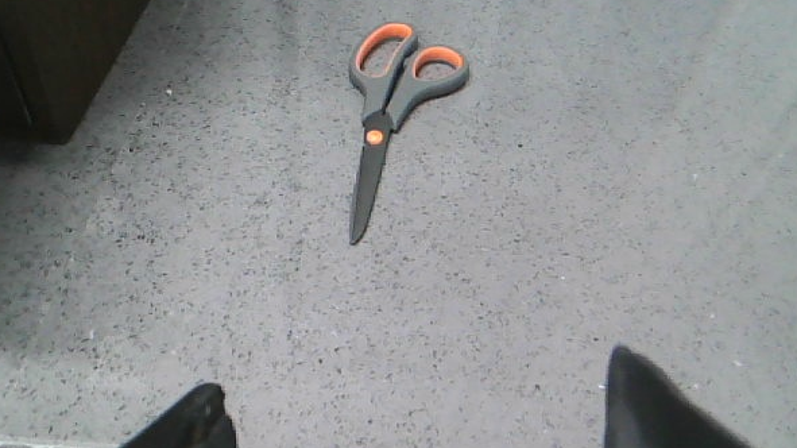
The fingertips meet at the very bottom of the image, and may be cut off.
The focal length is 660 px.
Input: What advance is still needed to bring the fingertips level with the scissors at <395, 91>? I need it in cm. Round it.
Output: Looks like 35 centimetres.
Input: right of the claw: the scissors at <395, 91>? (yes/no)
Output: no
